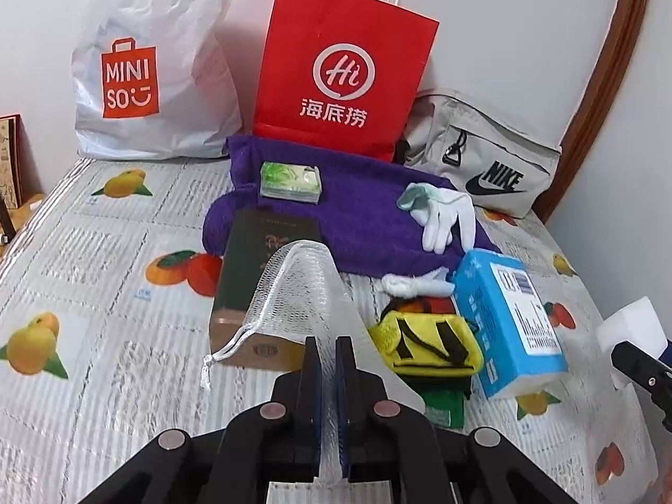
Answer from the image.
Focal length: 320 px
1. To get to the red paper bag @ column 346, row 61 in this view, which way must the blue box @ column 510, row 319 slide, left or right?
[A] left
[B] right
[A] left
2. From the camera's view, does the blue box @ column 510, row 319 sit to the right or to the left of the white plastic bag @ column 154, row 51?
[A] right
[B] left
[A] right
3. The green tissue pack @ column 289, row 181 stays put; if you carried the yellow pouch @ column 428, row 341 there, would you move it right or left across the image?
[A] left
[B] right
[A] left
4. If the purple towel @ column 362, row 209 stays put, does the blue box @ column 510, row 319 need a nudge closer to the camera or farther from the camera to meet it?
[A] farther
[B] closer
[A] farther
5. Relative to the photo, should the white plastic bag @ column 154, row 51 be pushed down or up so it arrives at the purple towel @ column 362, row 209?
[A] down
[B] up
[A] down
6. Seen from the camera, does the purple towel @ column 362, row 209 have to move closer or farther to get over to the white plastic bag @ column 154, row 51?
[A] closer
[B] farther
[A] closer
